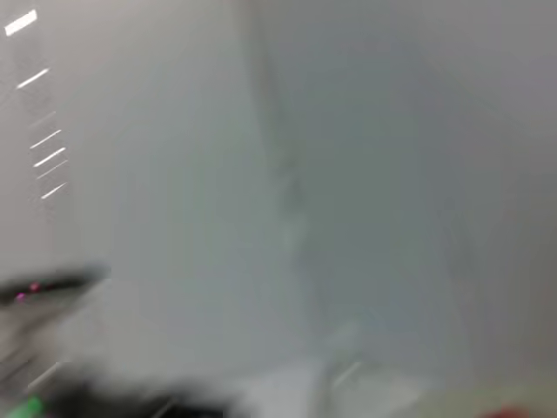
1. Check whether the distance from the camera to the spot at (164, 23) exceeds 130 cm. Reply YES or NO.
NO.
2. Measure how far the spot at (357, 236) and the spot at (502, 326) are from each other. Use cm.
26.7 cm.
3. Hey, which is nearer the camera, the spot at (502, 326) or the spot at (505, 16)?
The spot at (505, 16).
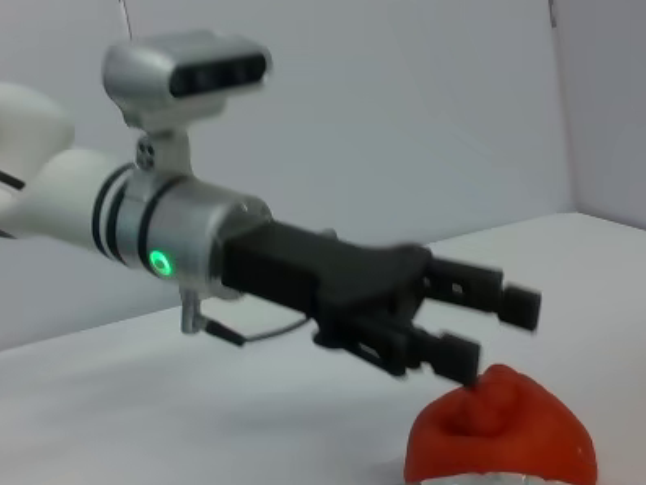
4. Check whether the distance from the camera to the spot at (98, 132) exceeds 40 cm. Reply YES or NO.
YES.
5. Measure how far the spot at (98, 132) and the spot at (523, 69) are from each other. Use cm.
40.1 cm.
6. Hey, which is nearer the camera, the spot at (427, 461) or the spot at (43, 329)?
The spot at (427, 461).
